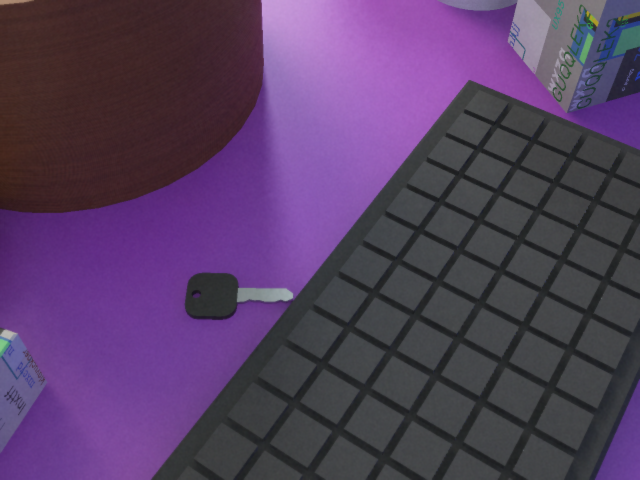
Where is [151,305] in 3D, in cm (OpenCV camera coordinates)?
(-7.1, 2.8, 32.7)

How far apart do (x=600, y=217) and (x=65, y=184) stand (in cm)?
23.4

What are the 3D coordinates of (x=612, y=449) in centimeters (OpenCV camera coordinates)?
(11.0, 7.8, 29.0)

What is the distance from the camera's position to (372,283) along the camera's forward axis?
0.314 meters

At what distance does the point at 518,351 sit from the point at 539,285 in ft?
0.108

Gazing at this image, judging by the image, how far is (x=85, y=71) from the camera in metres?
0.296

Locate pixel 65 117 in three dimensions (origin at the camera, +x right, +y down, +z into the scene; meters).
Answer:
(-0.102, -0.049, 0.310)

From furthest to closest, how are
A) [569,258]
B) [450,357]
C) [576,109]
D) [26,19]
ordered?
[576,109]
[569,258]
[450,357]
[26,19]

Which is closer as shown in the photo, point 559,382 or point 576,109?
point 559,382

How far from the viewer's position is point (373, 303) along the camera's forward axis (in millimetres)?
308

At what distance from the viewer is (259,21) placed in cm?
37.6

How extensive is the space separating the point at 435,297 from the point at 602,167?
108 mm

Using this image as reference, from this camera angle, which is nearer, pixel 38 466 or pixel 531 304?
pixel 38 466

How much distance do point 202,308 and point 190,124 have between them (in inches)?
3.36

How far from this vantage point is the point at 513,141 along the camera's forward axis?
362 millimetres

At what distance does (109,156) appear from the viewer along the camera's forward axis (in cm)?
33.5

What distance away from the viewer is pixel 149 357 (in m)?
0.312

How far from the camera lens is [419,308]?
31.0 cm

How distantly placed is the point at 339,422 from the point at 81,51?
167mm

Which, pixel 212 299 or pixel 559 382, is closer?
pixel 559 382

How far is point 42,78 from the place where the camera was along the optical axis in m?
0.292

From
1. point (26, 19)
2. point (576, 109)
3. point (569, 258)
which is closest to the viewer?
point (26, 19)

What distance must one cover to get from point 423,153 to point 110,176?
143 mm
